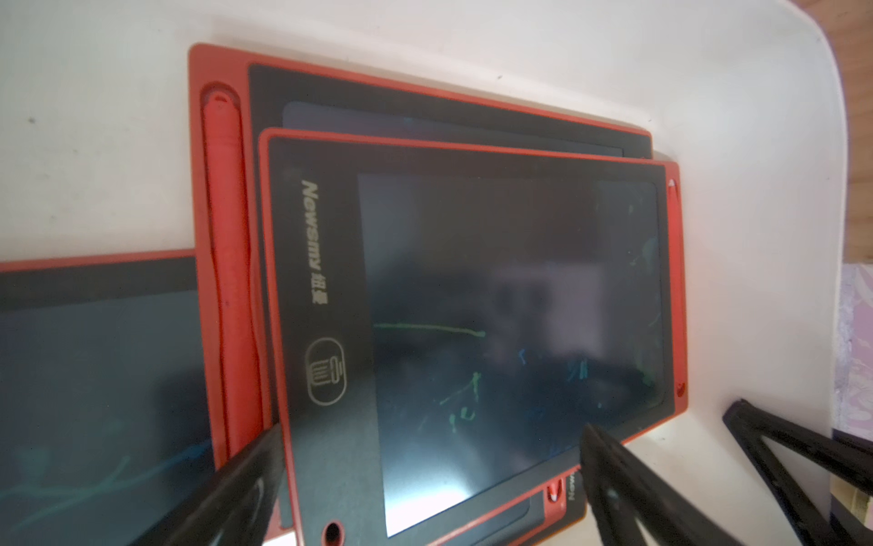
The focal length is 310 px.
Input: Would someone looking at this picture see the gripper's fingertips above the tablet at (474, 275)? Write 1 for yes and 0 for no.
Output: 0.
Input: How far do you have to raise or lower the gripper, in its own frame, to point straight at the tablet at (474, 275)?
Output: 2.8 centimeters up.
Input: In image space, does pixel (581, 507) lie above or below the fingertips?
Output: Below.
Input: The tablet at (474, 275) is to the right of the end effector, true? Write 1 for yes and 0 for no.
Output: 1
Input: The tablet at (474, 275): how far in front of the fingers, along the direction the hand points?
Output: Roughly 5.0 centimeters.
